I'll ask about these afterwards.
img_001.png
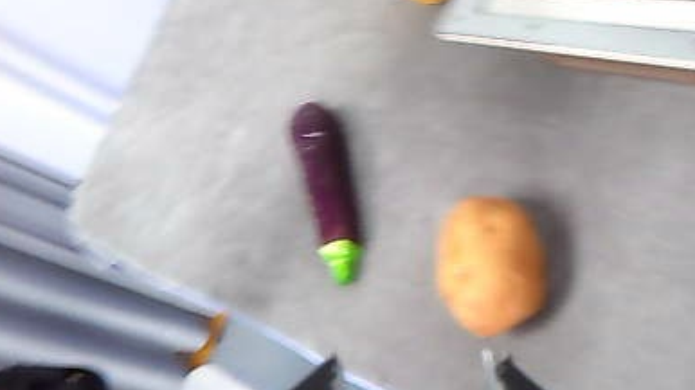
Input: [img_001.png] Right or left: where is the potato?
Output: Right.
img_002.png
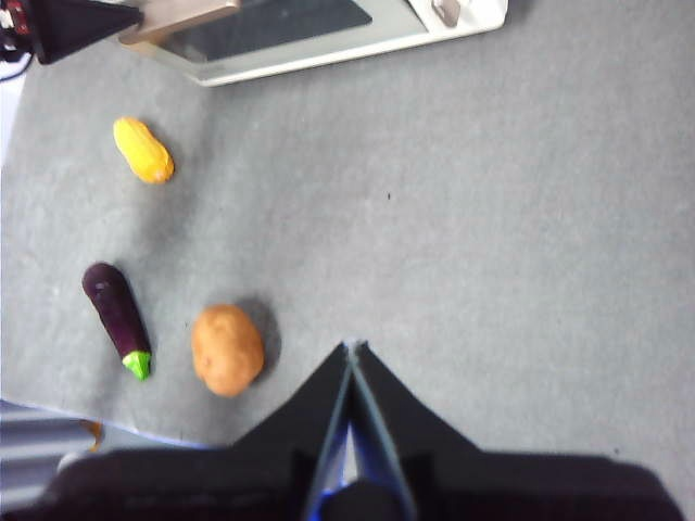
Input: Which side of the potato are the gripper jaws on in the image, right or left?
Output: Right.
